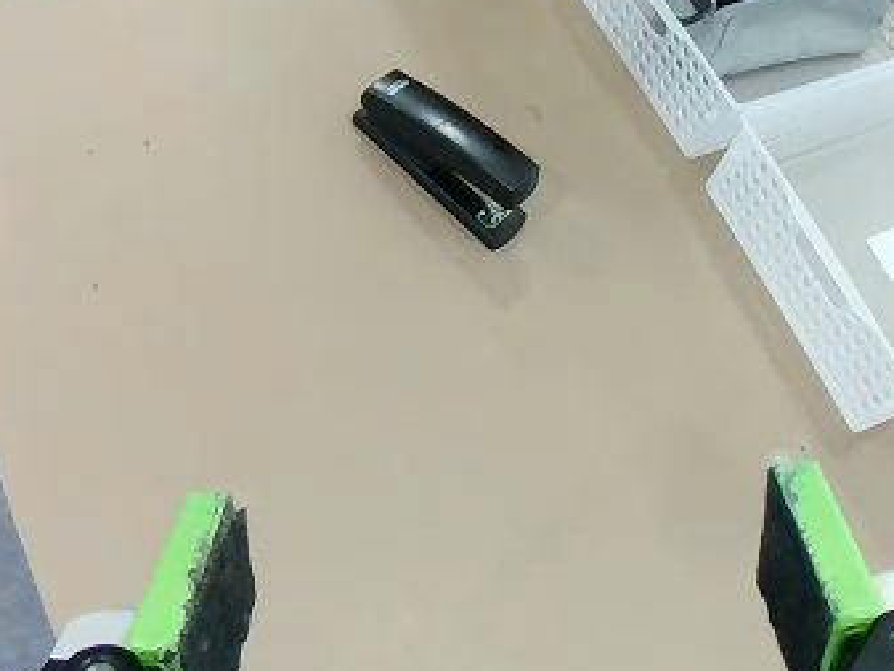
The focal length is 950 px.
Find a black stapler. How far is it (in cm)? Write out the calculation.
Pixel: (447, 160)
Edge pixels: (420, 185), (479, 120)
Apparent size = √((479 − 420)² + (185 − 120)²) = 88 px
Physical size ≈ 5.4 cm
Distance = focal length × physical size / apparent size = 950 × 5.4 / 88 = 58.3 cm
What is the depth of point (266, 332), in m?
0.495
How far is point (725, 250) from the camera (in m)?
0.611
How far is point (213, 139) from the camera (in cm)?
54.5
